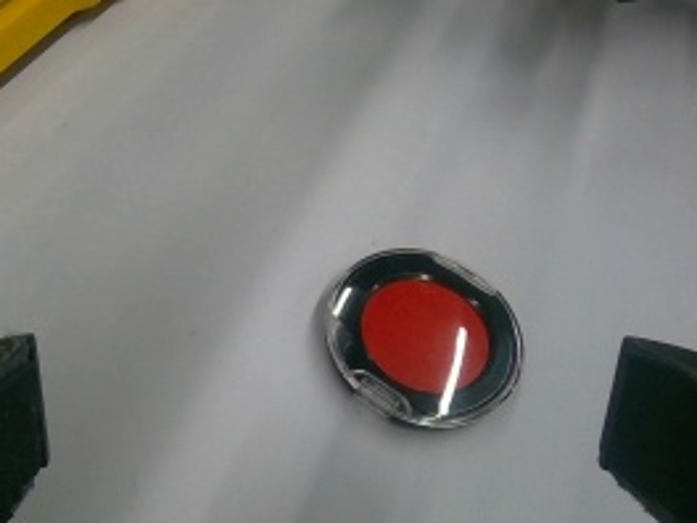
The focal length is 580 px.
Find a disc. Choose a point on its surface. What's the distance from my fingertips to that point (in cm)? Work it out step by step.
Where the fingertips would meet: pixel (321, 355), depth ≈ 11.4 cm
Disc: pixel (423, 342), depth ≈ 17.6 cm
Forward = object depth - fingertip depth = 17.6 - 11.4 = 6.2 cm
Right of the fingertips ≈ 3.7 cm
Down from the fingertips ≈ 0.0 cm
Straight-line distance = √(forward² + right² + down²) = √(6.2² + 3.7² + 0.0²) = 7.2 cm
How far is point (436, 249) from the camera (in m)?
0.206
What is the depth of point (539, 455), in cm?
16.9
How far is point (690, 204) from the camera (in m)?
0.229
